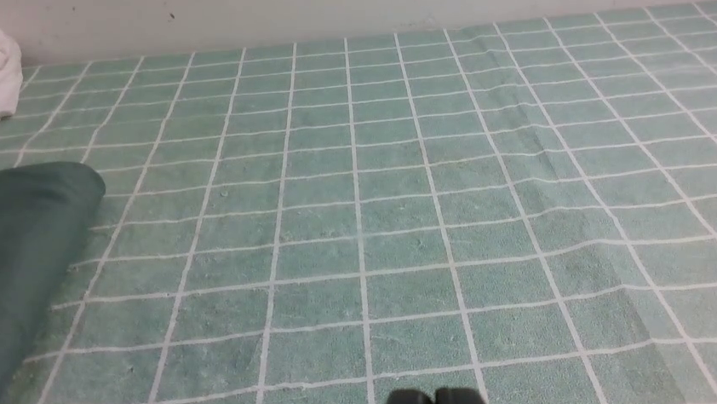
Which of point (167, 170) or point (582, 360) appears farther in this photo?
point (167, 170)

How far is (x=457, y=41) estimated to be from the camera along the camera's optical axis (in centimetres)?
72.6

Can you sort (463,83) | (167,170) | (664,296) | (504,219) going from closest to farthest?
(664,296)
(504,219)
(167,170)
(463,83)

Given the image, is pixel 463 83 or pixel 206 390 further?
pixel 463 83

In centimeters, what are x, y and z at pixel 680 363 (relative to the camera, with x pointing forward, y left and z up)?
(32.9, -14.1, -7.1)

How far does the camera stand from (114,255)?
453mm

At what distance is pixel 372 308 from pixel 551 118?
250 millimetres

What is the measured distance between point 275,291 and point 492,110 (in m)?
0.26

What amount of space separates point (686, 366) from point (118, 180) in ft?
1.25

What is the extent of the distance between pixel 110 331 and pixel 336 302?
0.11 meters

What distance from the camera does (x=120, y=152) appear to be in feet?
1.89

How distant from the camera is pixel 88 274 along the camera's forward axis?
1.442ft

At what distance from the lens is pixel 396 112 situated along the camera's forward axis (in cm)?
59.8

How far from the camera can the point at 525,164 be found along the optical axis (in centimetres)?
50.5

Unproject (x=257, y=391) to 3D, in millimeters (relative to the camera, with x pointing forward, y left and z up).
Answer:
(344, 45, -85)

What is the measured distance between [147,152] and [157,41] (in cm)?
23.1

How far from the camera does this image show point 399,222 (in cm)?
45.7

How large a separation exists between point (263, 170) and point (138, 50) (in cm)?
30.8

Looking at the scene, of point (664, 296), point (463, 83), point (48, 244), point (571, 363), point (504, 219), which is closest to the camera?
point (571, 363)

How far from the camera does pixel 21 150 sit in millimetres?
594

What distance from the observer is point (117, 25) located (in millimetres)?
759

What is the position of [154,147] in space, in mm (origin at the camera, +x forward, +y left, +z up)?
(578, 148, 39)

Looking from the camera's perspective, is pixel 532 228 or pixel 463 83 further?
pixel 463 83
